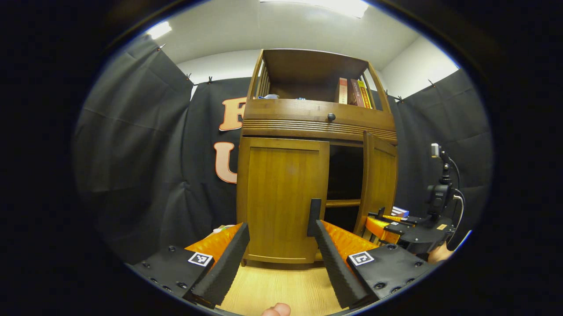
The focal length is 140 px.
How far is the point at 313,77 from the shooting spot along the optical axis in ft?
2.396

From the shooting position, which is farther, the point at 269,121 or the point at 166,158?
the point at 166,158

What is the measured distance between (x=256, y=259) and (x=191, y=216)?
0.708 metres

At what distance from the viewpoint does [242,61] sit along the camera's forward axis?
1.009 metres

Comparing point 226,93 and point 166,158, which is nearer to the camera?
point 166,158

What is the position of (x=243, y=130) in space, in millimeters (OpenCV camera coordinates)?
(-118, -107, 425)

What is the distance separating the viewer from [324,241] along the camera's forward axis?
0.340 feet

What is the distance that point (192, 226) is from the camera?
802 mm

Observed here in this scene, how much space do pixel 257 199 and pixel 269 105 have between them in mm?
346

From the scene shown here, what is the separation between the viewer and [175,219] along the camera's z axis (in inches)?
26.83

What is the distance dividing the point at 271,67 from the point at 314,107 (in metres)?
0.521

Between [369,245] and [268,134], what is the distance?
0.398 m

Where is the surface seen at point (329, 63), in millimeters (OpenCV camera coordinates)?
(267, -602, 568)

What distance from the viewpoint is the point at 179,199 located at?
2.486 ft

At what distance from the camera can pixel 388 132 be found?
0.398 metres

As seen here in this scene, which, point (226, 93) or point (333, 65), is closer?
point (333, 65)

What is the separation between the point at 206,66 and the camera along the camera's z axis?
1.001m
